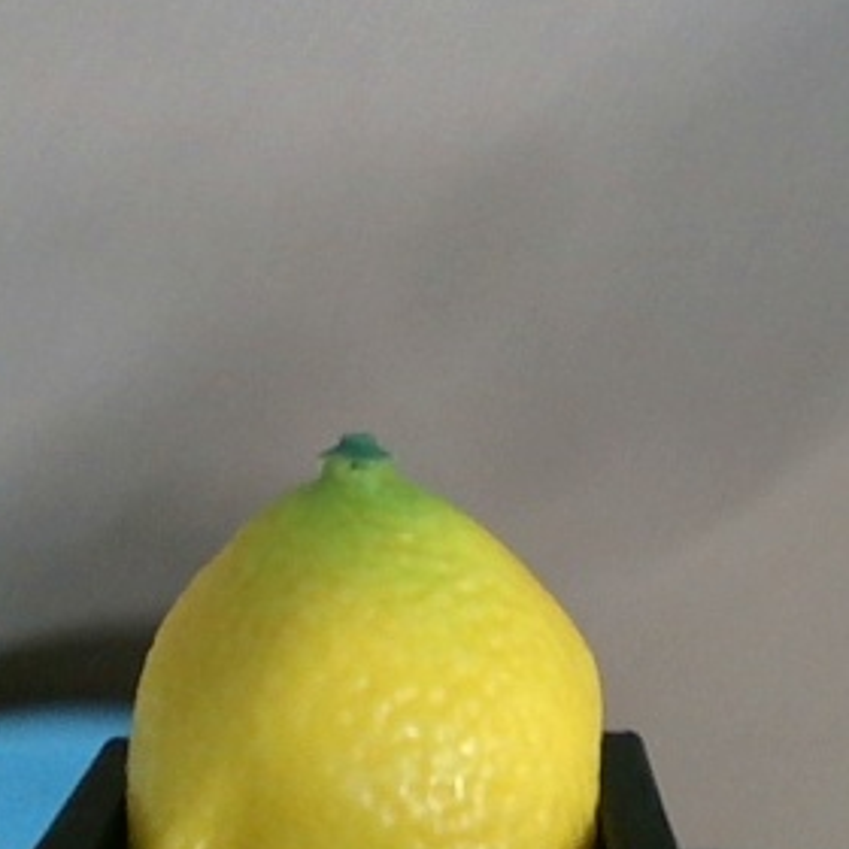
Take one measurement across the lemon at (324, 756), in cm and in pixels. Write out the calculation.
Physical size ≈ 5.2 cm
Edge pixels: (131, 756), (595, 756)
Size in the image = 595 - 131 = 464 px
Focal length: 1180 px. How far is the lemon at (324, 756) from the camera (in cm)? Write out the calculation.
Distance from the camera = focal length · physical size / size in the image = 1180 · 5.2 / 464 = 13.2 cm
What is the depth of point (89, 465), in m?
0.253
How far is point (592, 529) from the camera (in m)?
0.267
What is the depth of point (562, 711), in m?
0.132
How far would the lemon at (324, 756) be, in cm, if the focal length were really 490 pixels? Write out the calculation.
Distance from the camera = focal length · physical size / size in the image = 490 · 5.2 / 464 = 5.5 cm
